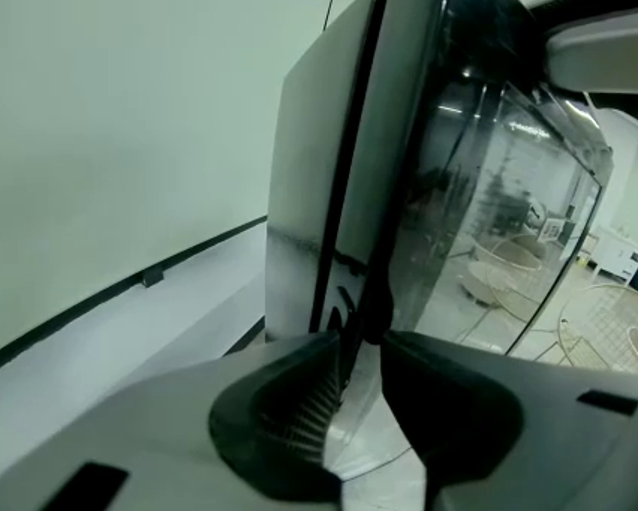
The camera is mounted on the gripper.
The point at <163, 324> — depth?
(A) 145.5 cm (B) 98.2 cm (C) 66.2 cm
C
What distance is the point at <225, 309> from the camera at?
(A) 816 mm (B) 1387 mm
A
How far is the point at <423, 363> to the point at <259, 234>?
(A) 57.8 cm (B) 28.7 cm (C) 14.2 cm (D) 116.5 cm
D
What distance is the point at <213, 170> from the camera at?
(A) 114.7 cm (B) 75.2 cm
B
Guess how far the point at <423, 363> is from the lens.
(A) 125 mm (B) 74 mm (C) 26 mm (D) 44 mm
B
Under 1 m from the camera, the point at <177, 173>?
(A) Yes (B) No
A
